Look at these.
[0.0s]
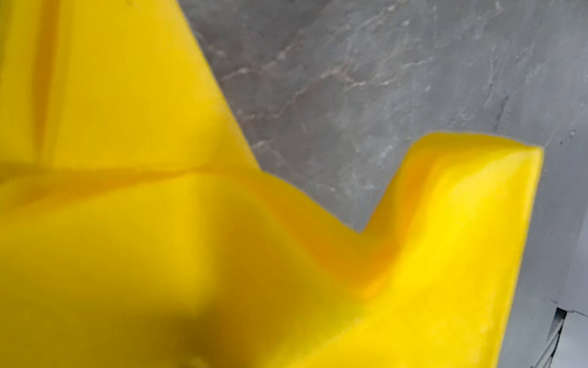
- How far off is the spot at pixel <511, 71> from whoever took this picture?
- 21.2 cm
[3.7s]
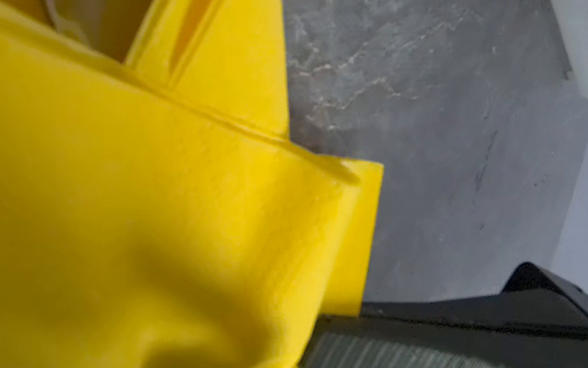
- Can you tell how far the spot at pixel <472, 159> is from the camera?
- 23.3 cm
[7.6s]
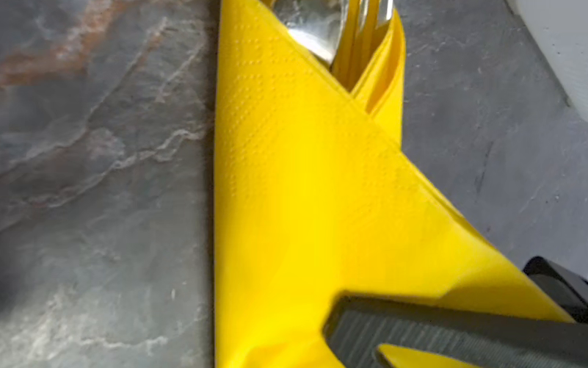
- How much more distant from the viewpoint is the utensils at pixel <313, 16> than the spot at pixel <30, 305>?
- 3.4 cm
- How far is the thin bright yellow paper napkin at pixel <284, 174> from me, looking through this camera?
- 13.7 cm
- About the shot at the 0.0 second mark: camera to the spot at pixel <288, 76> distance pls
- 10.1 cm
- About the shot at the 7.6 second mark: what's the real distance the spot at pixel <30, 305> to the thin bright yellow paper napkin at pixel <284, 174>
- 7.0 cm
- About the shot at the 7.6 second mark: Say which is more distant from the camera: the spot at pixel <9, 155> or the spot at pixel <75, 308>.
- the spot at pixel <75, 308>
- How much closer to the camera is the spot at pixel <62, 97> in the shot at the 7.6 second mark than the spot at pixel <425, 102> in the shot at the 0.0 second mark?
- 5.4 cm
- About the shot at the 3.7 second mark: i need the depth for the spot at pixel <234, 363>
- 10.0 cm
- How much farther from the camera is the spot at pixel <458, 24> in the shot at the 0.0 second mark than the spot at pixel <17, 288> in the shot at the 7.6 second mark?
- 5.4 cm
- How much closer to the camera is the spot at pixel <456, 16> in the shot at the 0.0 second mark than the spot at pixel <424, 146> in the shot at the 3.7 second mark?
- 2.9 cm
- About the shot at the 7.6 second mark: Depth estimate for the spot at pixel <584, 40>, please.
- 26.1 cm
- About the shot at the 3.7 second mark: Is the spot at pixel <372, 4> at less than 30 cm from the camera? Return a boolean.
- true
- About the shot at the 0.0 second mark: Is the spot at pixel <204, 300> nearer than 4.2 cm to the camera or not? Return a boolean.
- false
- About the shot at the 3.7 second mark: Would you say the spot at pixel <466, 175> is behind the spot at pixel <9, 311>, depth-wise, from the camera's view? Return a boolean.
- true
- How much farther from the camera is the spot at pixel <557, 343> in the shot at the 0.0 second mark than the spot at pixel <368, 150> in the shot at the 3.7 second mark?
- 49.8 cm
